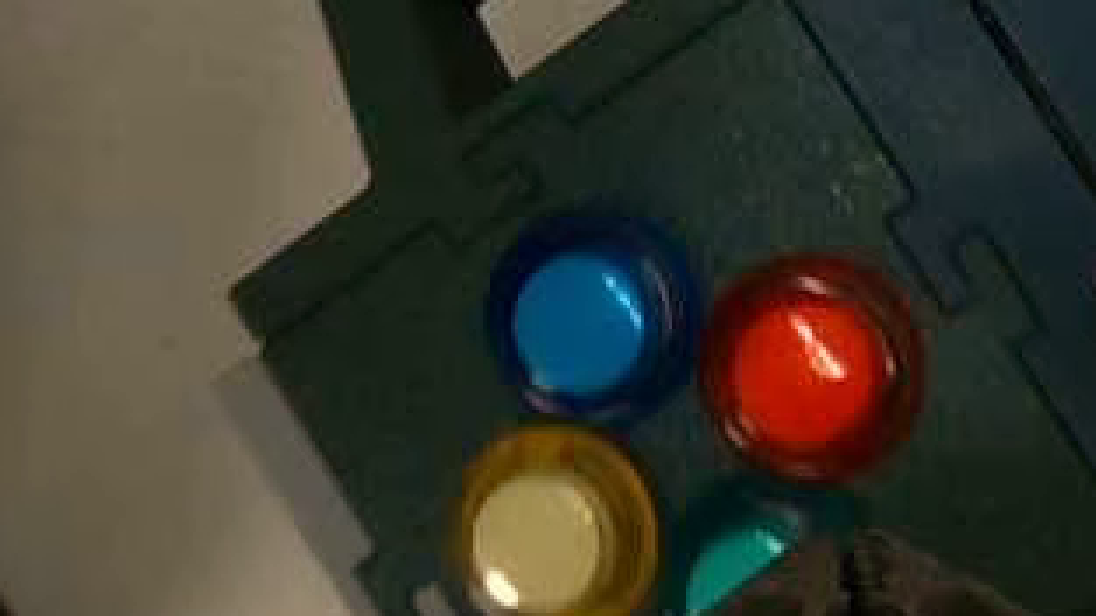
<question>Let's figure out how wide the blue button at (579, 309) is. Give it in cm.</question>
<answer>about 2.0 cm</answer>
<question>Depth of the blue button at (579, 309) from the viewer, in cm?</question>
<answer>about 21.3 cm</answer>
